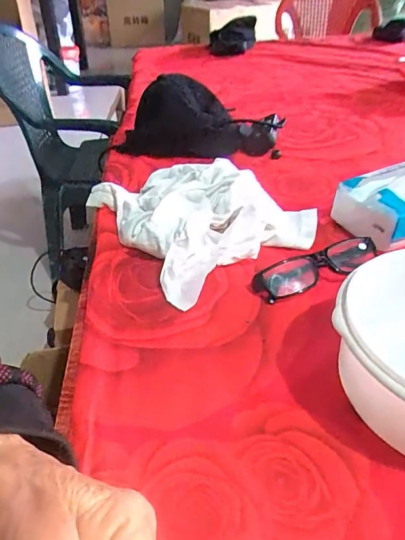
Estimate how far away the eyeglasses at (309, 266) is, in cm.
41.5
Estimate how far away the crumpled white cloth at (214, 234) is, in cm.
51.4
